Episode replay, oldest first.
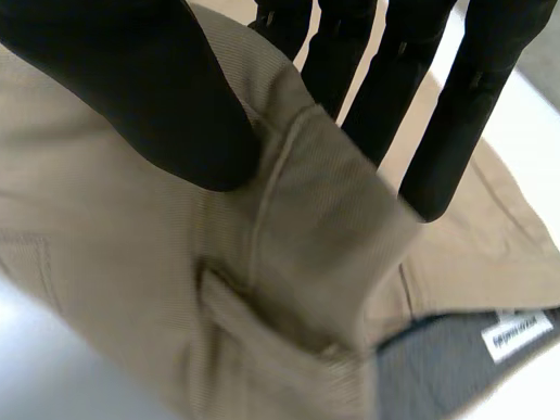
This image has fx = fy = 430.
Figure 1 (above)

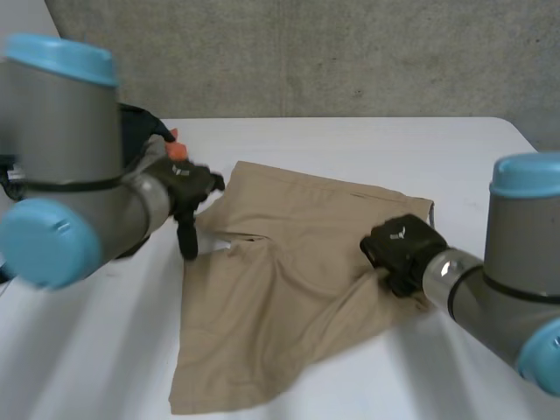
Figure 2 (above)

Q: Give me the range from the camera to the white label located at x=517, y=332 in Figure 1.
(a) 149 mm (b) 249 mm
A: (b)
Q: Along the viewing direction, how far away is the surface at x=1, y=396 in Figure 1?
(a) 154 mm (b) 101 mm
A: (a)
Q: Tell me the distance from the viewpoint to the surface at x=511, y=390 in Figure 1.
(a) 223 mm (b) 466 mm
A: (a)
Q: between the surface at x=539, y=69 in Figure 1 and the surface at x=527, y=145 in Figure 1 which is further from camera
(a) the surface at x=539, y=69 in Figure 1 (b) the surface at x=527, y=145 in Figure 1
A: (a)
